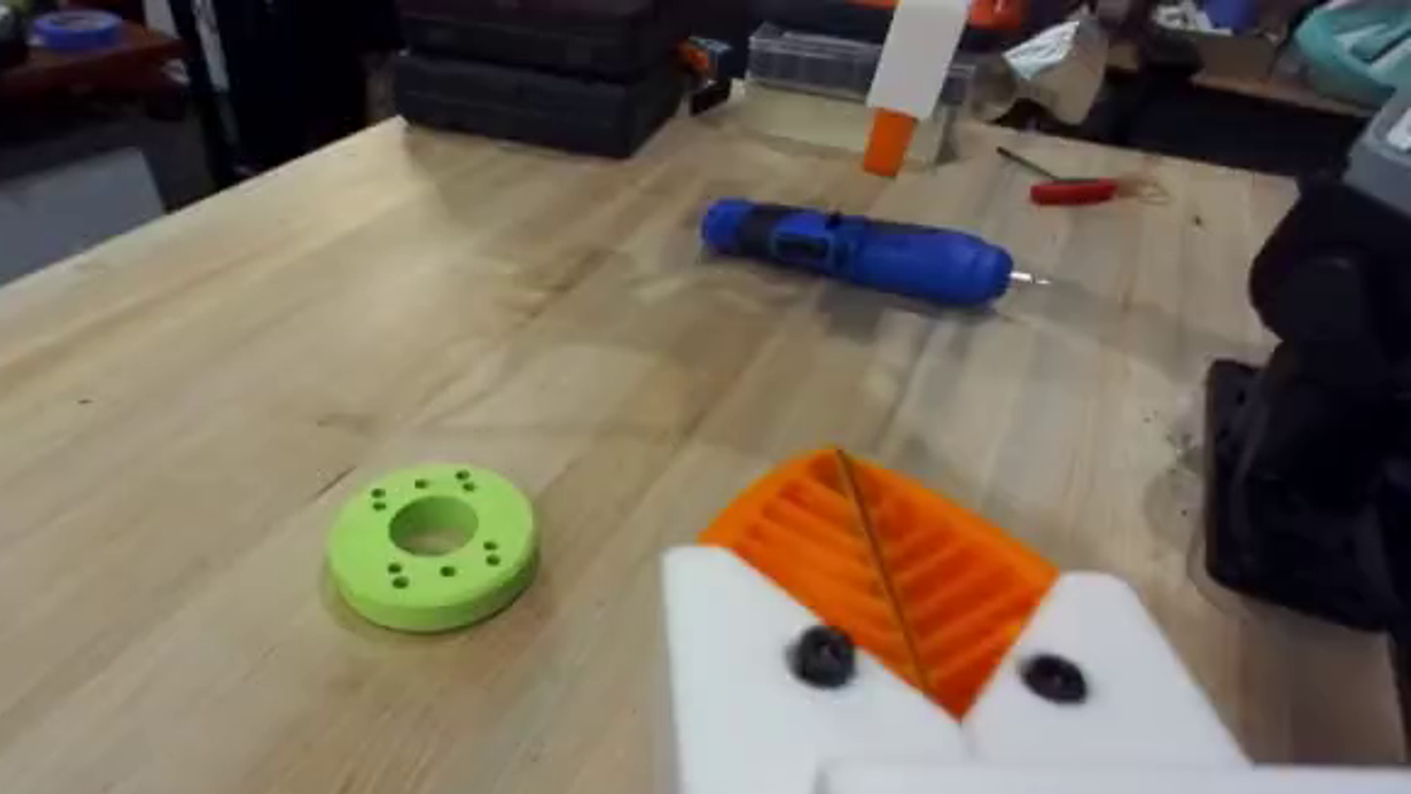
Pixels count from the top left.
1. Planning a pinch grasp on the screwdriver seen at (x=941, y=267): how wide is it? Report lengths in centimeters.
4.3 centimeters
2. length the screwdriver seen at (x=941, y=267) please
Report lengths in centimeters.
24.5 centimeters
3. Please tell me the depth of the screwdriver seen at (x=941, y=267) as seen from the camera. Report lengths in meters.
0.571 meters
